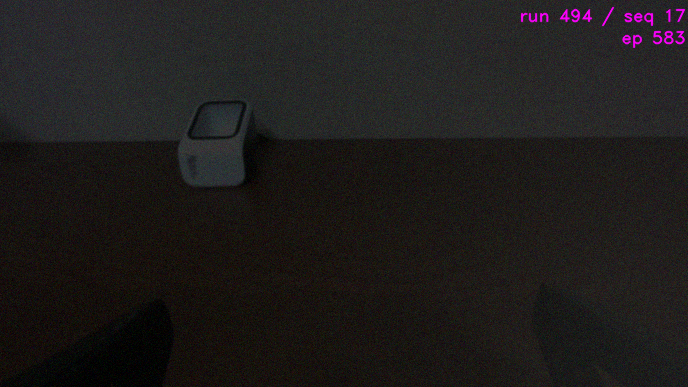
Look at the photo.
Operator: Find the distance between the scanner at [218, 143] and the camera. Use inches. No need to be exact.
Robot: 18 in
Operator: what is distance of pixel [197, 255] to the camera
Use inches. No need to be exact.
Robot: 15 in
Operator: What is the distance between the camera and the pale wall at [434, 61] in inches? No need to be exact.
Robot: 21 in
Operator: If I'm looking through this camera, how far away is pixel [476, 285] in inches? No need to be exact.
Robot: 13 in
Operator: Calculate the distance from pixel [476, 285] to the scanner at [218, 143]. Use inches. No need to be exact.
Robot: 14 in
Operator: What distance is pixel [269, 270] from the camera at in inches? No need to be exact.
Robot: 14 in
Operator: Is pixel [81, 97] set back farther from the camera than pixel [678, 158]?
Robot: Yes
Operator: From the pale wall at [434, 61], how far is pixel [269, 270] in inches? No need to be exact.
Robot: 16 in
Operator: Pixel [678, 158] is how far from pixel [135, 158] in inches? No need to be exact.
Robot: 33 in
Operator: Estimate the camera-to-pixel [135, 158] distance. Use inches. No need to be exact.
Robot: 23 in
